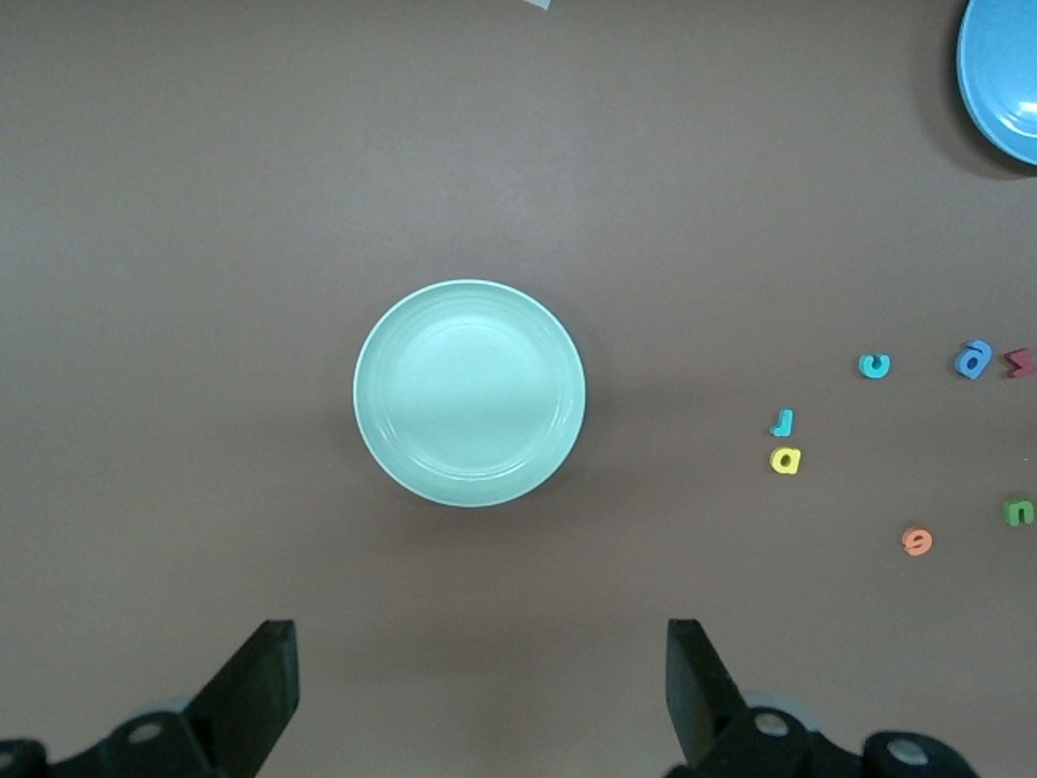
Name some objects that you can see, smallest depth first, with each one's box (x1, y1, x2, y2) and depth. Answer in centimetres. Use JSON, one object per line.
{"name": "mint green plate", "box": [353, 280, 585, 507], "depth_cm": 55.7}
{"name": "blue letter", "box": [859, 353, 891, 379], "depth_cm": 57.0}
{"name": "blue letter", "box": [954, 340, 992, 379], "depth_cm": 57.1}
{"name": "blue letter", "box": [770, 408, 794, 438], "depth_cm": 57.5}
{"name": "yellow letter", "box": [770, 447, 802, 475], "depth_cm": 58.4}
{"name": "orange letter", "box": [901, 528, 933, 556], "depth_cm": 59.9}

